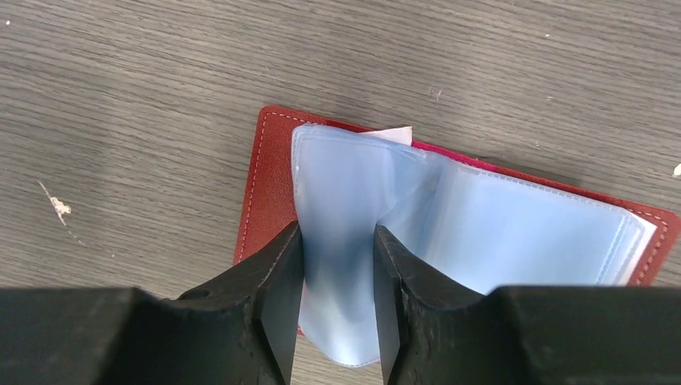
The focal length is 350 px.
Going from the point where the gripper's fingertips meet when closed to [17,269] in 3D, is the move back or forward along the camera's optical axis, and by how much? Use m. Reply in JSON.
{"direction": "forward", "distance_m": 0.030}

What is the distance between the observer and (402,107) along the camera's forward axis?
0.143 metres

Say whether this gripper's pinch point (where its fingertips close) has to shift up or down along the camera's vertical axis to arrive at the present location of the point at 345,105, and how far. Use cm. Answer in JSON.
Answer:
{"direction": "up", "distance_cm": 5.4}

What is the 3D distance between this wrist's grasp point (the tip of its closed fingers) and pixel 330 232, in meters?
0.002

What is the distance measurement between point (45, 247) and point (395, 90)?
0.621 ft

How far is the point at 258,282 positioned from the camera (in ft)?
0.273

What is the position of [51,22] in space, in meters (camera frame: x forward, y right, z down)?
(0.147, -0.124, -0.073)

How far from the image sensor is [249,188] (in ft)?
0.511

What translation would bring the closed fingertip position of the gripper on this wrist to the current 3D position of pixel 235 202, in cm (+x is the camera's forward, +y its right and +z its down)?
(1.0, -4.6, -1.3)

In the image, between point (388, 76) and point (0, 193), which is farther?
point (0, 193)

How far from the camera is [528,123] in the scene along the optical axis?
0.461 feet

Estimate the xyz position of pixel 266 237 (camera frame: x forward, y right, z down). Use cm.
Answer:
(16.1, -3.5, 2.0)

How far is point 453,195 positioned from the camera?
14.2 centimetres

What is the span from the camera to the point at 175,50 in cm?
14.5

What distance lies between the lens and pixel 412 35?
0.136 meters

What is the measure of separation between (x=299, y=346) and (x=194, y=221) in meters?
0.082

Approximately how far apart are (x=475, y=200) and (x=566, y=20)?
0.249ft

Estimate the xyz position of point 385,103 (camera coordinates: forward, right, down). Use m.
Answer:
(0.143, 0.018, -0.038)

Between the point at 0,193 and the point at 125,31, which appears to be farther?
the point at 0,193

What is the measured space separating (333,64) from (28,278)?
0.631ft

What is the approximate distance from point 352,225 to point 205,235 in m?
0.072

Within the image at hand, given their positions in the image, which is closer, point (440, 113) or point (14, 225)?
point (440, 113)

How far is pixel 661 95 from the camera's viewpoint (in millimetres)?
134

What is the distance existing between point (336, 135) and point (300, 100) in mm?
22

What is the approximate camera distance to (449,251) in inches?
5.81
